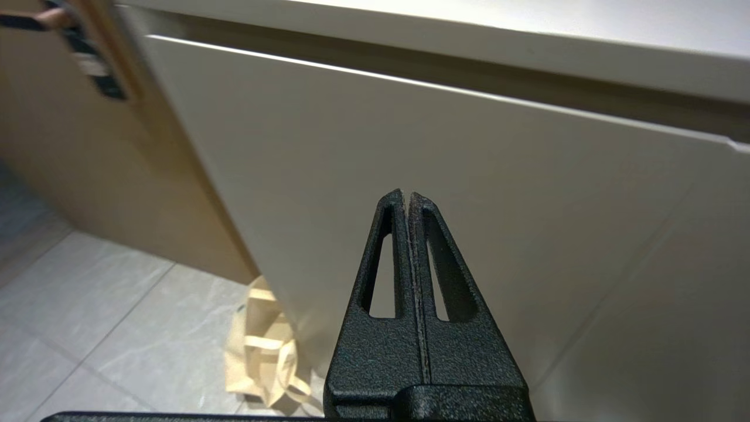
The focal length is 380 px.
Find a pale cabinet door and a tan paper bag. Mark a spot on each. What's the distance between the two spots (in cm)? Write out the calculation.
Pale cabinet door: at (469, 193), depth ≈ 36.9 cm
Tan paper bag: at (264, 346), depth ≈ 89.0 cm
Offset in the image plane ≈ 48.0 cm
Depth offset = 89.0 − 36.9 = 52.1 cm
Distance = √(offset in the image plane² + depth offset²) = √(48.0² + 52.1²) = 70.8 cm
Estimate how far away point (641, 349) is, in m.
0.420
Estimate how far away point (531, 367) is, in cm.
57.5
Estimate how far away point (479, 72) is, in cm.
28.3
